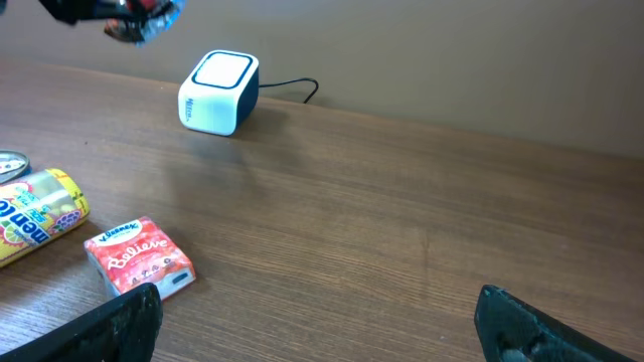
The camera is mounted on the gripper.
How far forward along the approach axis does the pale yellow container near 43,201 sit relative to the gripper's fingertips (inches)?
6.3 inches
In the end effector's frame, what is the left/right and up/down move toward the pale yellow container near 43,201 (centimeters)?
Left by 22.7 centimeters, then down by 5.5 centimeters
